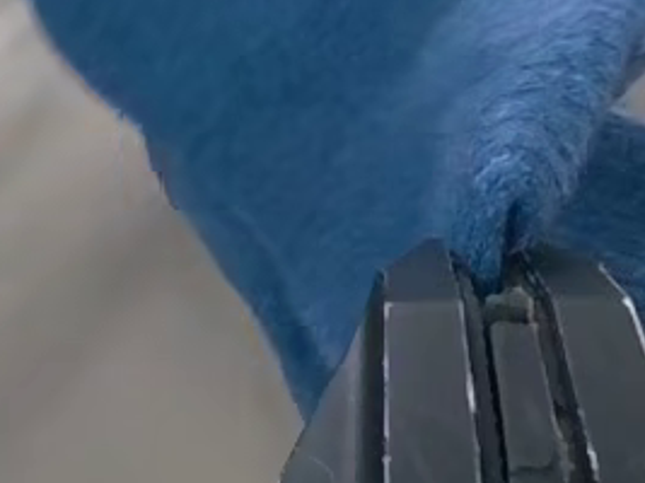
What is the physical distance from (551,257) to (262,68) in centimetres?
10.0

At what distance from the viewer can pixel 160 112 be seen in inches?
7.01

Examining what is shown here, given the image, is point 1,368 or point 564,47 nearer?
point 564,47

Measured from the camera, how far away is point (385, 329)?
2.79 inches

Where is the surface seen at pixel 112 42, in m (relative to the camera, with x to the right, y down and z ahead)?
(-0.040, -0.038, 0.183)

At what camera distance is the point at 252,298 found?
0.556 ft

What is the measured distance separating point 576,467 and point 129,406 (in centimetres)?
15.9

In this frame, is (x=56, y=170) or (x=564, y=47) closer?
(x=564, y=47)

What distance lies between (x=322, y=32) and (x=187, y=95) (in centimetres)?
2.9

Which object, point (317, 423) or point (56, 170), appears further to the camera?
point (56, 170)

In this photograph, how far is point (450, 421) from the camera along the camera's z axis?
0.064 meters

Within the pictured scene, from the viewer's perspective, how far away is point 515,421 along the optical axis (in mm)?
66

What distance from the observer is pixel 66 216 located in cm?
25.6

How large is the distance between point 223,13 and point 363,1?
28mm

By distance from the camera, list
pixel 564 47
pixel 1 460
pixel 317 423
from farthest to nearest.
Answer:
pixel 1 460 > pixel 564 47 > pixel 317 423

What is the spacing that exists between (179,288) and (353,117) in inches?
3.14

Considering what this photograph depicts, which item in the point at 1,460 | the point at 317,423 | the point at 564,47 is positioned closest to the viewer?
the point at 317,423

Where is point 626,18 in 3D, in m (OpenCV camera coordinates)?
(0.036, -0.027, 0.110)

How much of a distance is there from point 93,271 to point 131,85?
0.232 feet

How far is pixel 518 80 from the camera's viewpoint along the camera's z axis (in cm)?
10.6

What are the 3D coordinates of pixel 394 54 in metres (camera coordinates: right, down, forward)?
(0.012, -0.031, 0.155)

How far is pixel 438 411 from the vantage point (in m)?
0.065

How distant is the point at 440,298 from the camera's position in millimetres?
74
